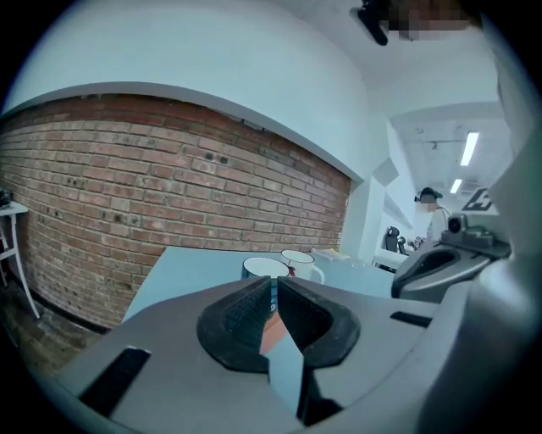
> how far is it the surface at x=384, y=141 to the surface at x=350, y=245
94.3 centimeters
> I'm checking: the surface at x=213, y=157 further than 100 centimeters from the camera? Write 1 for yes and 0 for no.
0
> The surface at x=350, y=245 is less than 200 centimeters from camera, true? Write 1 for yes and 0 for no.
1
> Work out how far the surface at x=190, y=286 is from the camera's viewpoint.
29.2 centimeters
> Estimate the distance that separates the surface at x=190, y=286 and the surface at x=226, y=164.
52.1 centimeters
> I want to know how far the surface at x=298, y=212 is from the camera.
80.1 centimeters
